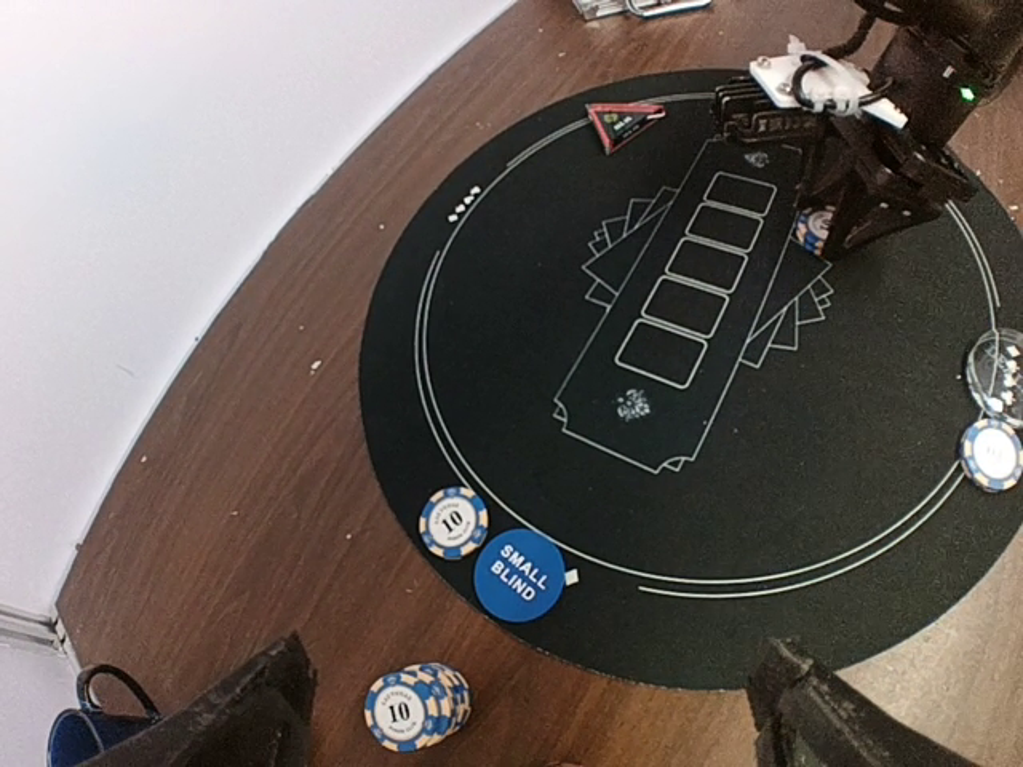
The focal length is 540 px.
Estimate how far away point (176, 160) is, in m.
0.396
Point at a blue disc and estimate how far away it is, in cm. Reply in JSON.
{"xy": [520, 568], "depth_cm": 26.7}
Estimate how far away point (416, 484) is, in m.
0.312
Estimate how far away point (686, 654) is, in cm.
22.6
